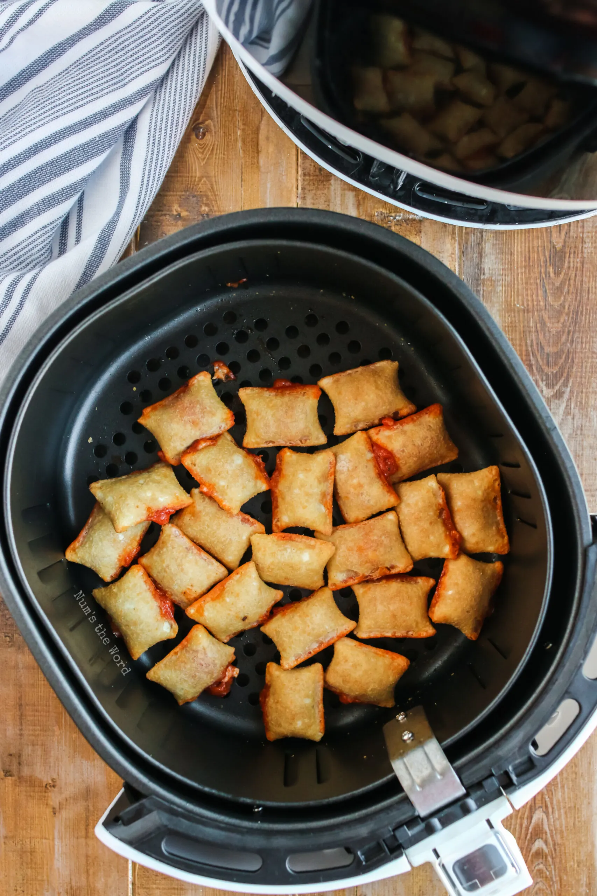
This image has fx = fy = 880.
Actual length of the pizza roll @ (141, 496), please.
Answer:
42 millimetres.
